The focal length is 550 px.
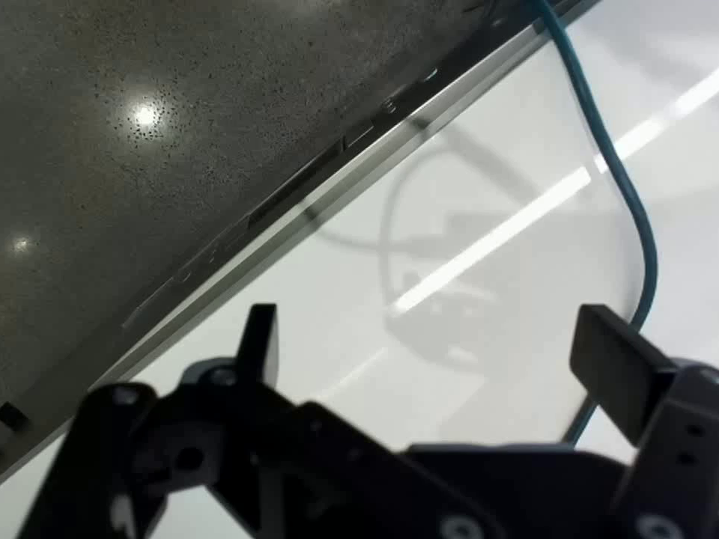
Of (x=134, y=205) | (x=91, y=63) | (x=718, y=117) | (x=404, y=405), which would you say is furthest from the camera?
(x=134, y=205)

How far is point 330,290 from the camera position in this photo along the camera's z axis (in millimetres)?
444

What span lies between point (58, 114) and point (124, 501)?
53.52 inches

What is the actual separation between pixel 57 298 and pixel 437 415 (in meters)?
1.224

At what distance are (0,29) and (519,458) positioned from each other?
4.709 ft

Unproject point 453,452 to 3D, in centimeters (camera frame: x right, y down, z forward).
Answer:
(1.6, 3.2, 9.7)

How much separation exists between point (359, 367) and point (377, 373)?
1.7cm

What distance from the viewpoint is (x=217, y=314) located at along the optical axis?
45.2 cm

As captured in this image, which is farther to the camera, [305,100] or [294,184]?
[305,100]

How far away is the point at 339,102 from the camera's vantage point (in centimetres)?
119.7

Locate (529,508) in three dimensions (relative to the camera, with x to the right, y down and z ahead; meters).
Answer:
(0.025, 0.036, 0.085)

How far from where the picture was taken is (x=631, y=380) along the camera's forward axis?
13.6 cm

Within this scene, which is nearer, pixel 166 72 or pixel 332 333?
pixel 332 333

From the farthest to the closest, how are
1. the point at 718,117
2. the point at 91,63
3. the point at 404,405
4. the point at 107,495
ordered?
1. the point at 91,63
2. the point at 404,405
3. the point at 718,117
4. the point at 107,495

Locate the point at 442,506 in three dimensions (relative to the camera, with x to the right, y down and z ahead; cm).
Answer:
(1.1, 3.1, 7.3)

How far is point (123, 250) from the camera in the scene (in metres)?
1.318

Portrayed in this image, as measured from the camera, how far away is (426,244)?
43.0 cm

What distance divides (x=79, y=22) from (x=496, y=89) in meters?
1.101

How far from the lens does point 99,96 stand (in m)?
1.194

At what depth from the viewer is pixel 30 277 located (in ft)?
4.423

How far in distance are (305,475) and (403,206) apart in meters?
0.347

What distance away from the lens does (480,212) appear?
0.421m

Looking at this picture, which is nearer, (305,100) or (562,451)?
(562,451)
